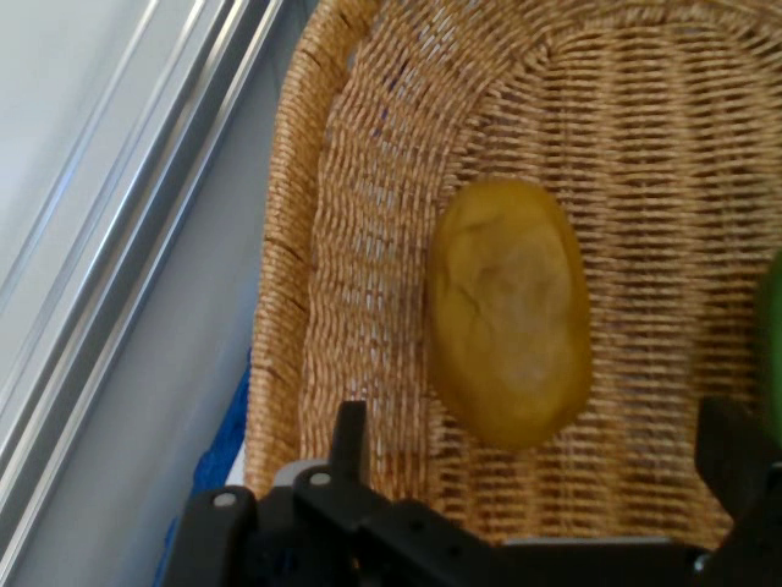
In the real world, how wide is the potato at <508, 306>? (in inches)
2.1
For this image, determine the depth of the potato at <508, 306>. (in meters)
0.236
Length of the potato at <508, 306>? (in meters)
0.091
